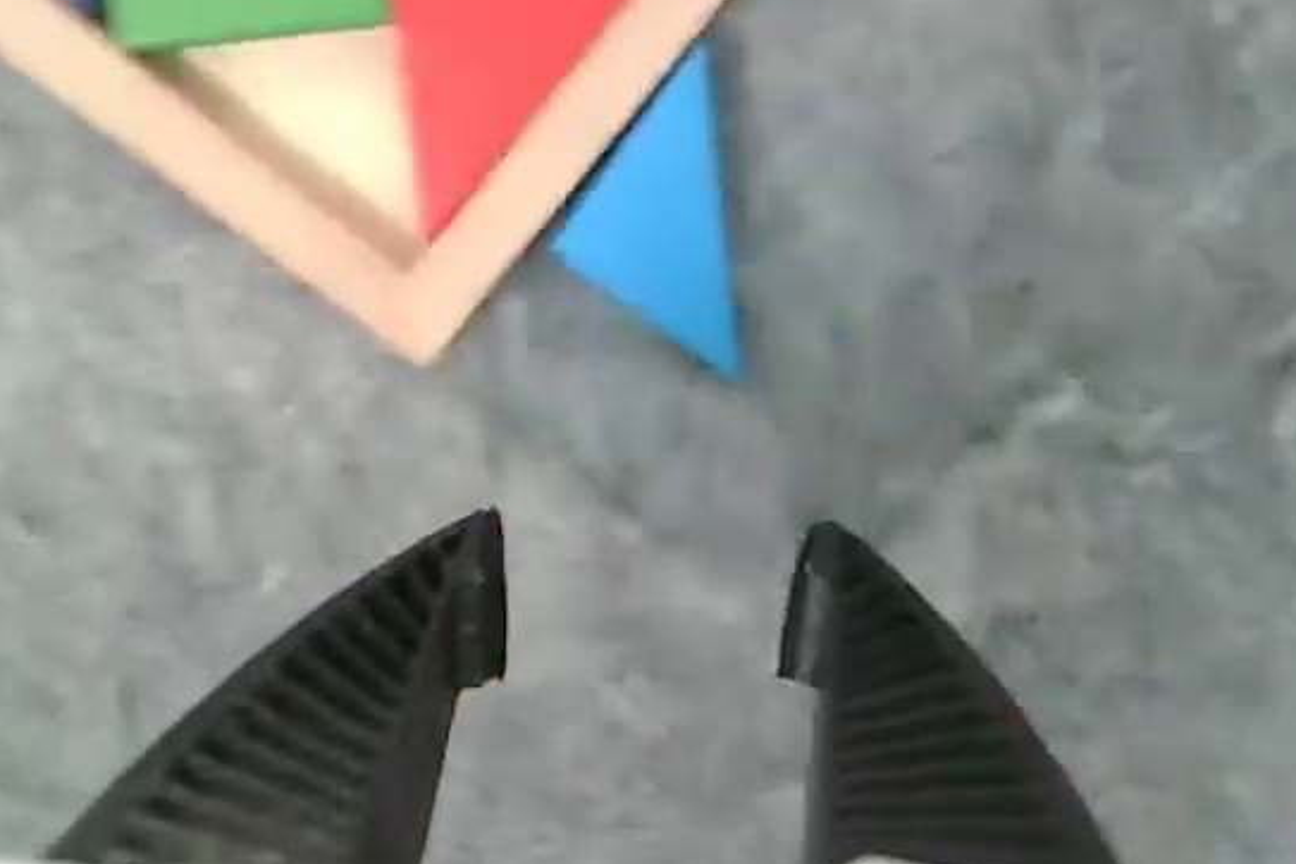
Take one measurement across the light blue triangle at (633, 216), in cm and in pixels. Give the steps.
Physical size ≈ 2.3 cm
Edges: (562, 224), (723, 208)
Apparent size = sqrt((723 - 562)^2 + (224 - 208)^2) = 162 px
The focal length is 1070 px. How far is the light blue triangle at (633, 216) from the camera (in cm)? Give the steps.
Distance from the camera = focal length * physical size / apparent size = 1070 * 2.3 / 162 = 15.2 cm
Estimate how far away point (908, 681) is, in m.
0.101
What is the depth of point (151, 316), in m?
0.163
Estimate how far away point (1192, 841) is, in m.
0.193
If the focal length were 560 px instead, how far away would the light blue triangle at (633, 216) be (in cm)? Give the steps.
Distance from the camera = focal length * physical size / apparent size = 560 * 2.3 / 162 = 8.0 cm
